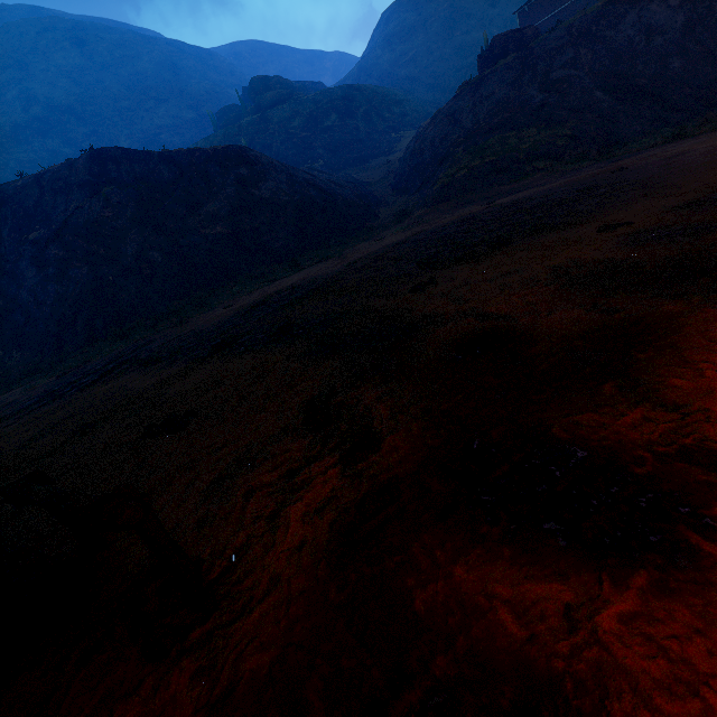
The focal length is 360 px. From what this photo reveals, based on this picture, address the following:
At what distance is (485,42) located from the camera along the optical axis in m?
33.5

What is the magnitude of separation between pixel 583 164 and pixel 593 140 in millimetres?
4412

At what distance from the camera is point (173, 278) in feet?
72.8

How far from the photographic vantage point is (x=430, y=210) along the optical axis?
21.8 meters

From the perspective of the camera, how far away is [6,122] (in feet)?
223

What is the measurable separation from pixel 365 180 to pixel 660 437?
43.5 meters

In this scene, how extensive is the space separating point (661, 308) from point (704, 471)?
7.54 ft

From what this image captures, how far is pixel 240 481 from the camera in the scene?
352cm

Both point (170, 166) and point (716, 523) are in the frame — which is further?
point (170, 166)

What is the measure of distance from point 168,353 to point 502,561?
443 inches

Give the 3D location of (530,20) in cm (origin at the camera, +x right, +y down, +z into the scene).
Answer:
(1817, -3569, 3788)

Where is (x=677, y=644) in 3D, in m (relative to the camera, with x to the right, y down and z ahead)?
(1.27, 1.14, 1.43)

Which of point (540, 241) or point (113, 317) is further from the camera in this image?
point (113, 317)

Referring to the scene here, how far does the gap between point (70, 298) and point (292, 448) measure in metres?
25.8

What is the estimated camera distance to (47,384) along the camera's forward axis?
1352 cm

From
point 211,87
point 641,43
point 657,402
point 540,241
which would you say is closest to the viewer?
point 657,402

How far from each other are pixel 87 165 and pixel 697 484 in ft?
125

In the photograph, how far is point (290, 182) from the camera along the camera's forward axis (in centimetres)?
2755

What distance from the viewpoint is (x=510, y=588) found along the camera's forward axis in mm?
1833

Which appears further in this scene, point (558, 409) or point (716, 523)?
point (558, 409)

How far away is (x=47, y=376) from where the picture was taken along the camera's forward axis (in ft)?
50.9

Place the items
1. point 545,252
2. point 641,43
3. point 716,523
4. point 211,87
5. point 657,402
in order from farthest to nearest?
point 211,87 > point 641,43 > point 545,252 > point 657,402 > point 716,523

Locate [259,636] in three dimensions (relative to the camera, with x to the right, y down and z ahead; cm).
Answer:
(-57, 159, 204)
